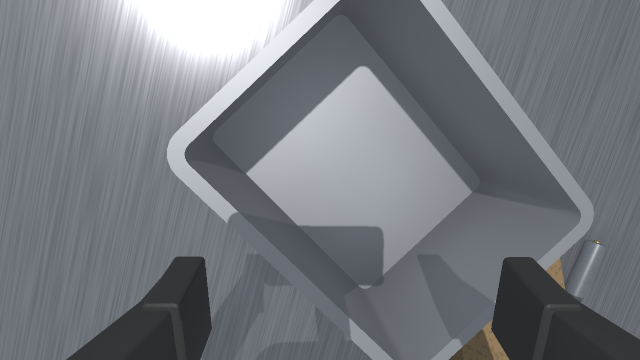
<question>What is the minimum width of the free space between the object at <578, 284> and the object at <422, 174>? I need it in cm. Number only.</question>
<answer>7.9</answer>
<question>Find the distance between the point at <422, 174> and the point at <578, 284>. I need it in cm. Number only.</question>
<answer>12.5</answer>
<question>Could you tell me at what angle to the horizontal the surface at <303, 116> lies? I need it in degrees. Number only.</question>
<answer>0</answer>
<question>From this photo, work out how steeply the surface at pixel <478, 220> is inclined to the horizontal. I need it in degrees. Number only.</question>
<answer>90</answer>
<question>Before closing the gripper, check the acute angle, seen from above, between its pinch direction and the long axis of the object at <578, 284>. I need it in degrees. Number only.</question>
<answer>71</answer>
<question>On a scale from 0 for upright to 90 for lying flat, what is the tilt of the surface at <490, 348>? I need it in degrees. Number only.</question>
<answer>67</answer>
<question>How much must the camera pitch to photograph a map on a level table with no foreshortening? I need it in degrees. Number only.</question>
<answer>13</answer>
